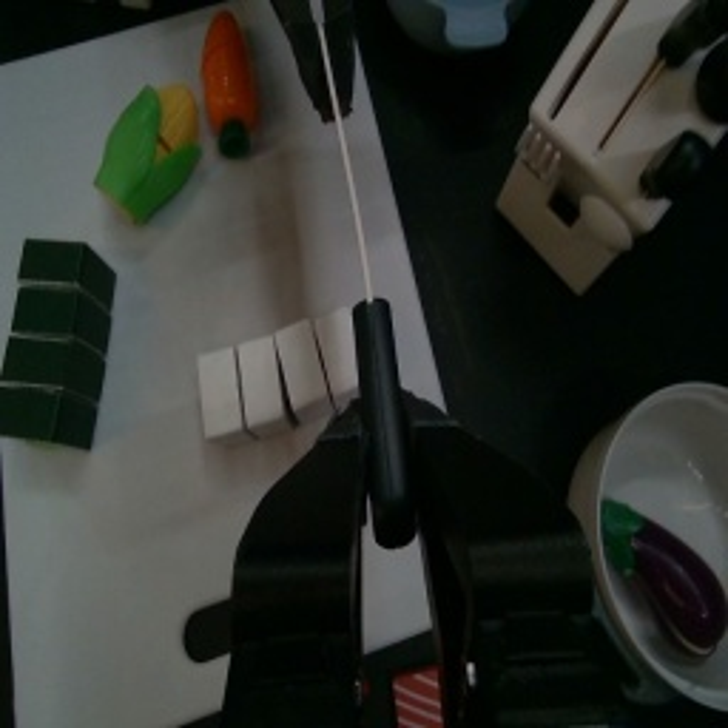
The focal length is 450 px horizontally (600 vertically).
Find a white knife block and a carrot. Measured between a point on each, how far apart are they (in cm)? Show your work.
White knife block: pixel (632, 129), depth ~ 19.4 cm
Carrot: pixel (228, 72), depth ~ 29.9 cm
Difference across the image ~ 22.1 cm
Depth difference = 29.9 - 19.4 = 10.5 cm
Total distance = sqrt(difference across the image**2 + depth difference**2) = sqrt(22.1**2 + 10.5**2) = 24.5 cm
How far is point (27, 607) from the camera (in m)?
0.257
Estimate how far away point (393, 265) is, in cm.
29.9
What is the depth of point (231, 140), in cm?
30.3
